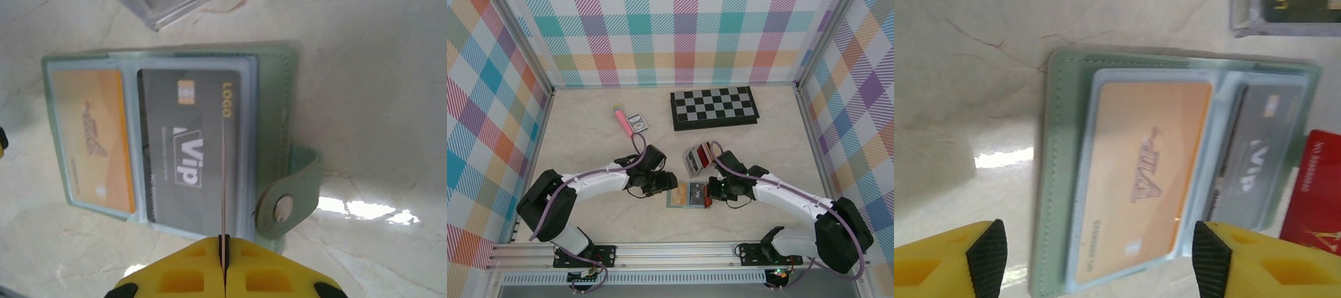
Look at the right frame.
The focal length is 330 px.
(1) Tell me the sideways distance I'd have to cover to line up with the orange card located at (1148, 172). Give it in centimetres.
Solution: 2.0 centimetres to the right
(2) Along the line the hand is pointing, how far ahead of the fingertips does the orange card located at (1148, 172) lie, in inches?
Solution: 1.7 inches
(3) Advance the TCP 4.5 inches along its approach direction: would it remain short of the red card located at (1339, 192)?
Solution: no
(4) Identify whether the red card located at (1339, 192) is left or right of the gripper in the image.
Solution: right
